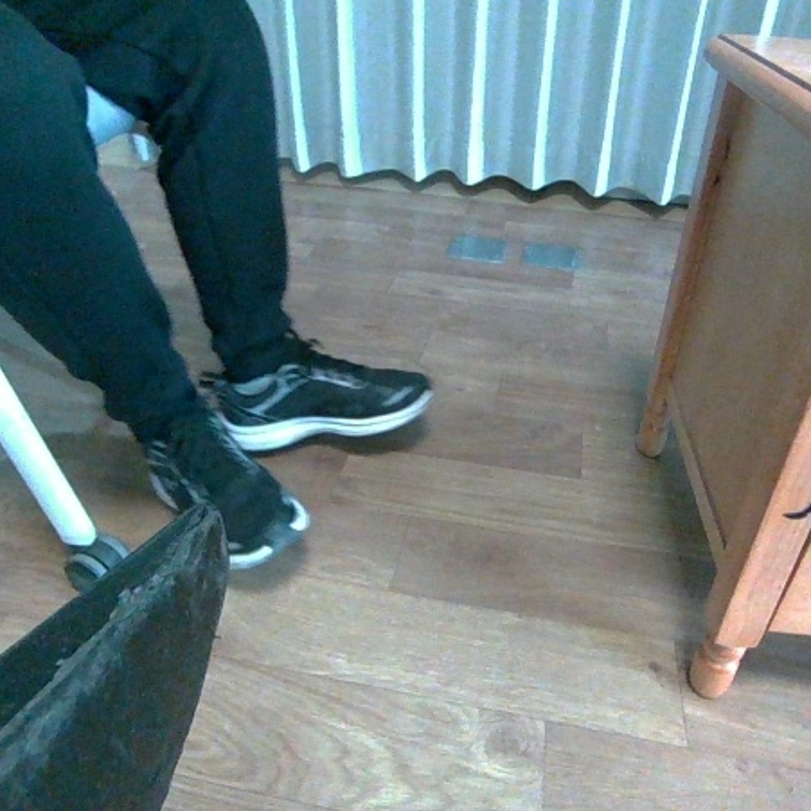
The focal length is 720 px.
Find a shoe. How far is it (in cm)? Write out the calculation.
Pixel: (198, 464)
Edge pixels: (168, 435), (279, 553)
Span in pixels = √((279 − 168)² + (553 − 435)²) = 162 px
Real span ≈ 18.1 cm
Depth = focal length × real span / span in pixels = 720 × 18.1 / 162 = 80.4 cm
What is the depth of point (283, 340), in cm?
95.3
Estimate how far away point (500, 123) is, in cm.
175.7
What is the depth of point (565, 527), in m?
0.853
